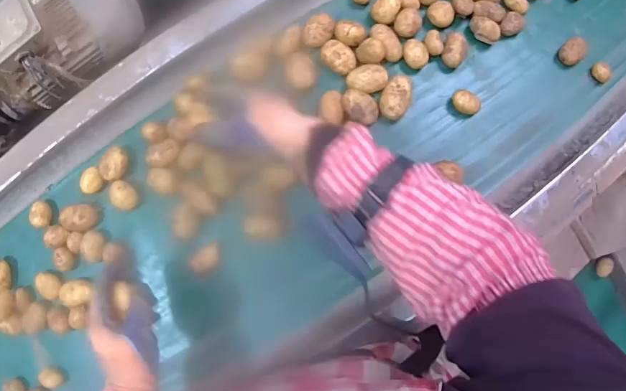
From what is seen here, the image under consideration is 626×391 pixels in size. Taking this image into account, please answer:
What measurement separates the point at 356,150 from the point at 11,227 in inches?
20.78

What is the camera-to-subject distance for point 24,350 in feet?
1.752

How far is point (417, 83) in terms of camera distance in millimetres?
603

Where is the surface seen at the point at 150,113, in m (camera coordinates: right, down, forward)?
(-0.224, -0.116, 0.580)

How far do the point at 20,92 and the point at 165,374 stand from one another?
442mm

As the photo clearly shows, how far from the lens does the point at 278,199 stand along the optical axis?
0.546 m

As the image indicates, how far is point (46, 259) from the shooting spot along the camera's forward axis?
1.788 ft

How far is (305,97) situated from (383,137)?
122 millimetres

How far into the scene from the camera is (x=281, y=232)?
54.7cm

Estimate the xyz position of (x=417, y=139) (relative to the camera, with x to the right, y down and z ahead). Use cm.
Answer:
(14.6, -7.6, 60.2)

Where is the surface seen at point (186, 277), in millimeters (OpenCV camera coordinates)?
(-166, 109, 563)

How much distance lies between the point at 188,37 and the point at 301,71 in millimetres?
158

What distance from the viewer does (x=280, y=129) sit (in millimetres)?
427

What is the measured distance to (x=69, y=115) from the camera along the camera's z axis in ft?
1.768

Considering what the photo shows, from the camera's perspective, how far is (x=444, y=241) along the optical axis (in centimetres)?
33.6

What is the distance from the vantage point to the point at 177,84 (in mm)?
566
